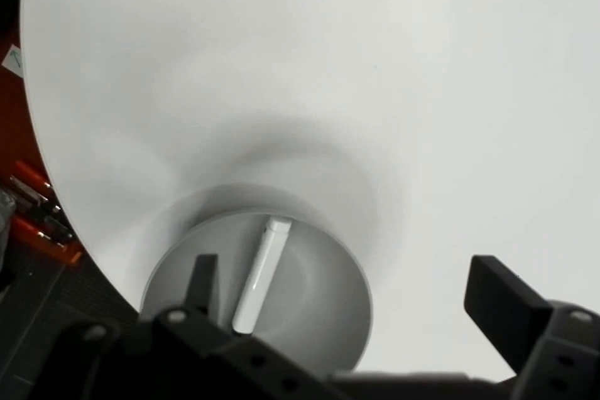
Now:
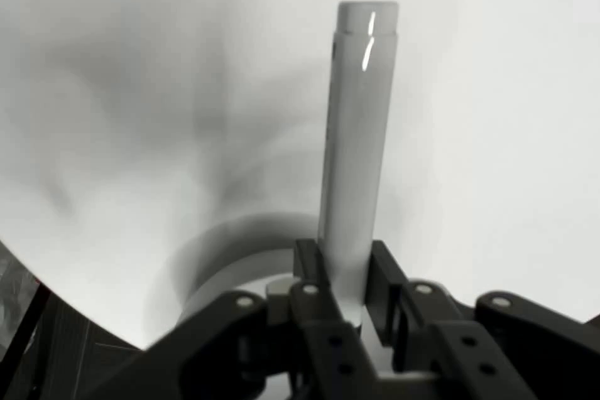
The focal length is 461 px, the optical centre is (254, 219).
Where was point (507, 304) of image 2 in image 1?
on the gripper
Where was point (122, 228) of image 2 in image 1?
[146, 165]
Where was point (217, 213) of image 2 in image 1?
[229, 176]
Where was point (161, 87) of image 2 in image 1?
[220, 55]
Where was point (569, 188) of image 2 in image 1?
[512, 242]
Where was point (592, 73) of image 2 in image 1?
[539, 147]
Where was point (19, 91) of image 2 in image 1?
[111, 23]
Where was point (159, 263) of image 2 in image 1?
[165, 209]
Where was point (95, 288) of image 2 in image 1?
[101, 216]
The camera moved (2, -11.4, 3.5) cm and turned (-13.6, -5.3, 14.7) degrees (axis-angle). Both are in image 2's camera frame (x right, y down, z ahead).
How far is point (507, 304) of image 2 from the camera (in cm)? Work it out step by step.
In image 1: it moves with the camera, so can't triangulate
Depth by eye ≈ 11.9 cm
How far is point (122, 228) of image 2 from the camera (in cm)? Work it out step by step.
In image 1: (146, 165)
Lens distortion: small
Without the rotation = (146, 165) rotated by (13.6, 5.3, -14.7) degrees = (161, 78)
Disparity in y = 78 - 228 = -150 px
Pixels from centre = 78 - 219 = -141 px
Depth = (focal length * move down - pixels from centre * move ahead) / disparity = (461 * (-11.4) - (-141) * 3.5) / (-150) = (-5255.4 - (-493.5)) / (-150) = -4761.9 / (-150) = 31.7 cm
